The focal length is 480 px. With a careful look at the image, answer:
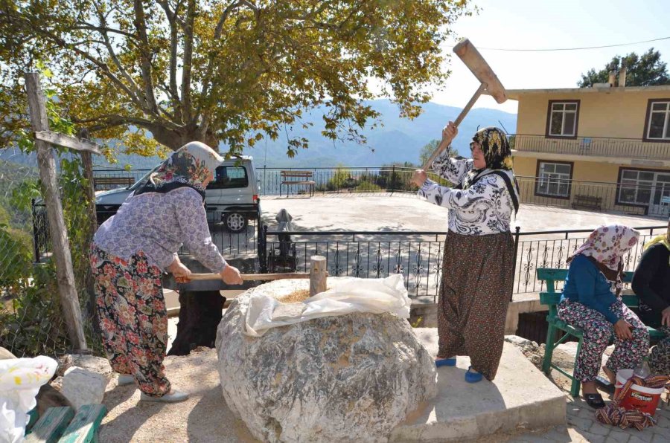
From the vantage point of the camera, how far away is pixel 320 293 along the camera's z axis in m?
3.05

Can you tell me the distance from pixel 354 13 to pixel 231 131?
3187 mm

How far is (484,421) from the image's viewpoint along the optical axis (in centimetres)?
303

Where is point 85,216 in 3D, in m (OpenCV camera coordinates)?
(-2.26, -0.04, 4.30)

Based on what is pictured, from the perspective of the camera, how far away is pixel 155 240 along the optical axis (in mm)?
2977

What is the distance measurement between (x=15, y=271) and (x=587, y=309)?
4.53 metres

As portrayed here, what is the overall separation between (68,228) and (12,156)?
72 cm

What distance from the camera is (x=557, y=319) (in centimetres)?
403

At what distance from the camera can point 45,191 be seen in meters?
3.61

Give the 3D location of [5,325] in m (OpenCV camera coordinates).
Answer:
(-2.62, 0.83, 3.79)

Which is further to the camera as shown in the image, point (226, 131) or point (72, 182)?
point (226, 131)

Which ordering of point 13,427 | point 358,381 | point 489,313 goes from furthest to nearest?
point 489,313
point 358,381
point 13,427

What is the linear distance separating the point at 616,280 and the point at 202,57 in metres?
9.56

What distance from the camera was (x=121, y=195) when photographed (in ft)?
35.0

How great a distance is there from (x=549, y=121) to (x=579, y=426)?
20767 millimetres

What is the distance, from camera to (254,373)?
9.02ft

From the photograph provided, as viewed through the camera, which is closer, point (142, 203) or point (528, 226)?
point (142, 203)

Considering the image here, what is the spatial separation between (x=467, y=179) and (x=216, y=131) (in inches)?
289

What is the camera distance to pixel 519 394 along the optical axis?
326cm

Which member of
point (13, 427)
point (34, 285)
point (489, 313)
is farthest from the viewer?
point (34, 285)

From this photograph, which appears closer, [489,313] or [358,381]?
[358,381]

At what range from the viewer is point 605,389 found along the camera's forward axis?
3949 mm

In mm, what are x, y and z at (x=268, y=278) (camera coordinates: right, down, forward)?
(-509, 435, 3641)
